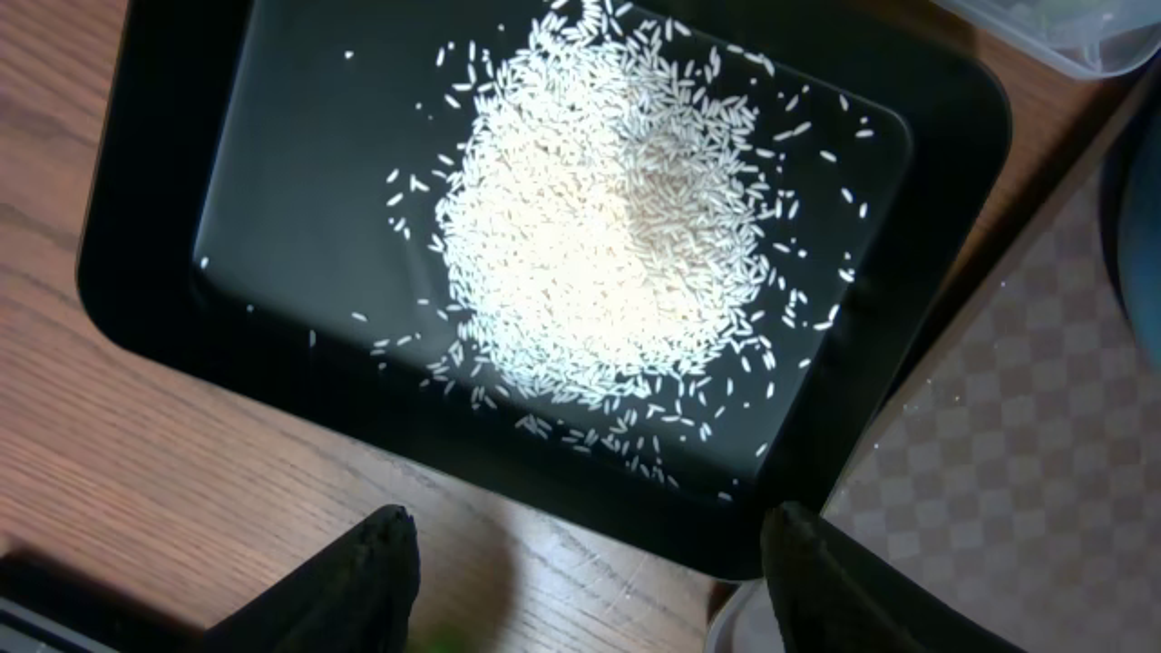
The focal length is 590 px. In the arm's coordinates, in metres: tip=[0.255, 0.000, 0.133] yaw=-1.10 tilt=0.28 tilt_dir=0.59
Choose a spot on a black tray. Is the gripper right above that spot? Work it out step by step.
Black tray: at (220, 320)
Going straight down, the gripper lands at: (595, 351)
Gap right in the picture ≈ -0.155 m
Gap up in the picture ≈ 0.009 m
Picture right, in the arm's axes = (cos(yaw), sin(yaw)) = (cos(-1.10), sin(-1.10)) = (0.454, -0.891)
Picture up, in the arm's axes = (-sin(yaw), cos(yaw)) = (0.891, 0.454)
Move = gap right · picture right + gap up · picture up = -0.155 · (0.454, -0.891) + 0.009 · (0.891, 0.454) = (-0.062, 0.142) m
Goal = tip + move = (0.255, 0.000) + (-0.062, 0.142) = (0.193, 0.142) m
Distance to move = √((-0.062)² + 0.142²) = 0.155 m
Lined up (within 0.02 m)? 0.155 ≥ 0.02, so no
